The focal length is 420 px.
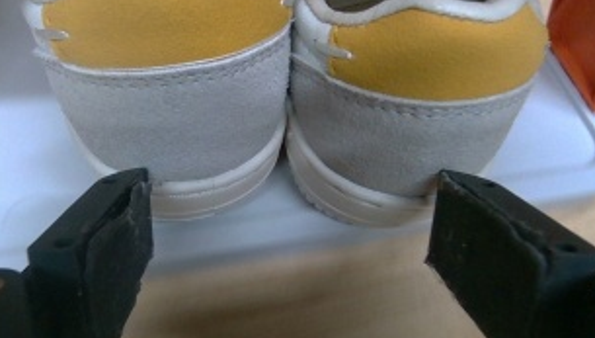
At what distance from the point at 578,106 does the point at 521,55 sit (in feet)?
0.348

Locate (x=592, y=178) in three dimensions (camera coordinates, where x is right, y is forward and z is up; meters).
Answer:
(0.100, 0.155, -0.003)

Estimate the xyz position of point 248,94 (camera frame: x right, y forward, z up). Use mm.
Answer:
(-10, 85, 15)

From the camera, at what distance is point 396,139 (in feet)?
0.298

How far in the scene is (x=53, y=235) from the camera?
0.064m

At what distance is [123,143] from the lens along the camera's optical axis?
88 mm

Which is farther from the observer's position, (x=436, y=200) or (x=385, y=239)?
(x=385, y=239)

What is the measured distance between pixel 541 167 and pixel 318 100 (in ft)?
0.336

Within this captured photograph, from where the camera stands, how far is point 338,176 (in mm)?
102

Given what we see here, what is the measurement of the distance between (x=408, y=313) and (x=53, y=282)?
0.339ft

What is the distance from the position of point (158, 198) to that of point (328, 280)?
2.42 inches

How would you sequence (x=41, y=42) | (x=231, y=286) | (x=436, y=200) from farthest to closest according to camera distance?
(x=231, y=286) > (x=436, y=200) > (x=41, y=42)

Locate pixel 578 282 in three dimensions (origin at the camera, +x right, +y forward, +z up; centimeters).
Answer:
(4.3, 7.0, -1.7)

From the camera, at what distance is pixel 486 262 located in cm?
8.2

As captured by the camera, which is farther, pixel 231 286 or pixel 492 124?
pixel 231 286

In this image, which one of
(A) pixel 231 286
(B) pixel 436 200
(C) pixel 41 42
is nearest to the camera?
(C) pixel 41 42

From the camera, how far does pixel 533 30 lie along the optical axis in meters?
0.084

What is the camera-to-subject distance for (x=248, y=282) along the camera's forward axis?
12.7 centimetres

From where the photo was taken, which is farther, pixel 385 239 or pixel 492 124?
pixel 385 239

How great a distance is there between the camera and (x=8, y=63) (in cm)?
13.9

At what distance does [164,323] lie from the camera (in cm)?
11.7

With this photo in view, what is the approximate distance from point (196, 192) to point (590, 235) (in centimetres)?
13.9

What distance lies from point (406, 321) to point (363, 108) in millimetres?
74
